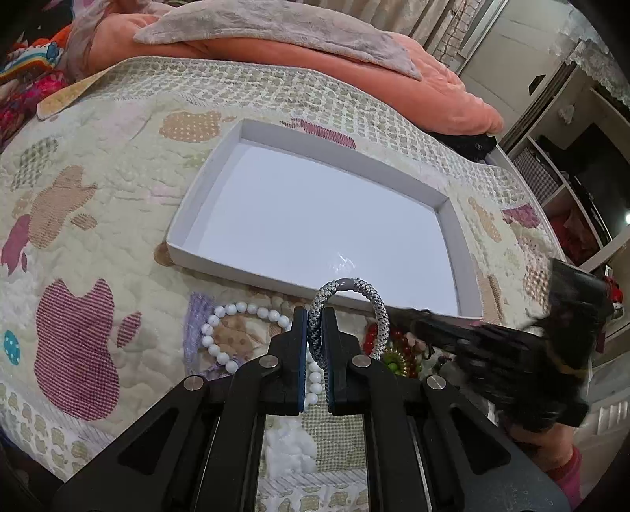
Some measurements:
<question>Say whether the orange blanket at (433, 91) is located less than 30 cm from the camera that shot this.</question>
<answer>no</answer>
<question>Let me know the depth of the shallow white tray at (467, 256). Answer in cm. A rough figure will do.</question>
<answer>Depth: 29 cm.</answer>
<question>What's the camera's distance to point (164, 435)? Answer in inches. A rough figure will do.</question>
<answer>Depth: 2 in.</answer>
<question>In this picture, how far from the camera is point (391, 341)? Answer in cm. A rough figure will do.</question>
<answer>Somewhere near 21 cm.</answer>
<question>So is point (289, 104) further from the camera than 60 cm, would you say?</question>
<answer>no</answer>
